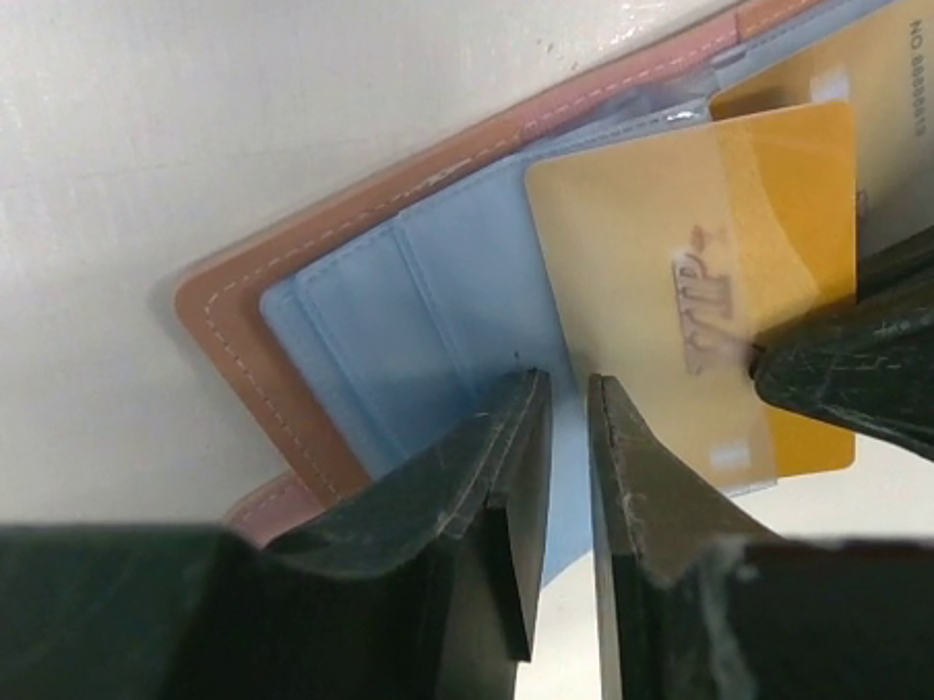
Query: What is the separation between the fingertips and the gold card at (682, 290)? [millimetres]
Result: 28 mm
